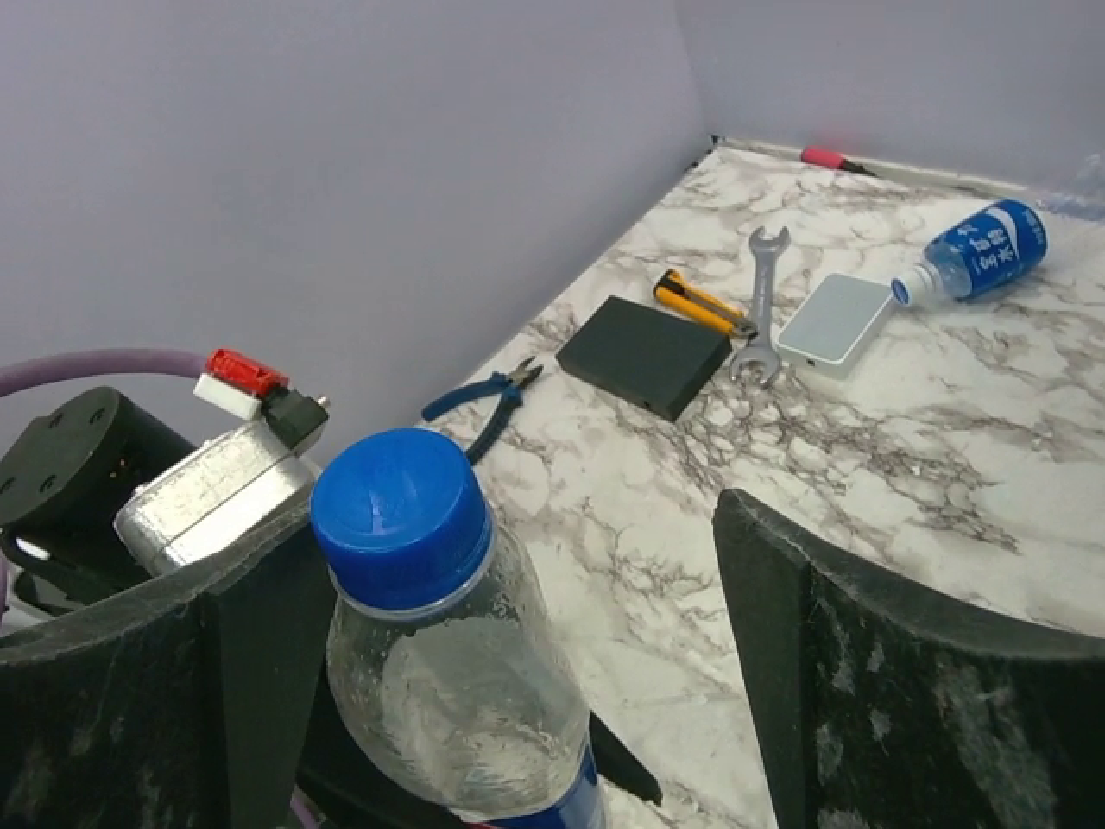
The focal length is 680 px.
Query: Would the bottle located at column 998, row 242 have to move leftward in the image to sit directly above or below the cap located at column 401, row 517? Answer in JSON.
Result: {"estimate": "yes"}
Query: If the image is split into two equal columns numbered 0 and 1 from the right, which holds the bottle located at column 998, row 242, column 0 or column 1? Answer in JSON.
Result: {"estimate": "column 0"}
Query: Is it a mistake to try to cover the bottle located at column 998, row 242 with a cloth cut exactly to the outline of the cap located at column 401, row 517? Answer in JSON.
Result: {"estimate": "yes"}
Query: Towing the bottle located at column 998, row 242 and the cap located at column 401, row 517 away from the lens together, is the bottle located at column 998, row 242 the trailing one? Answer in JSON.
Result: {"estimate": "no"}
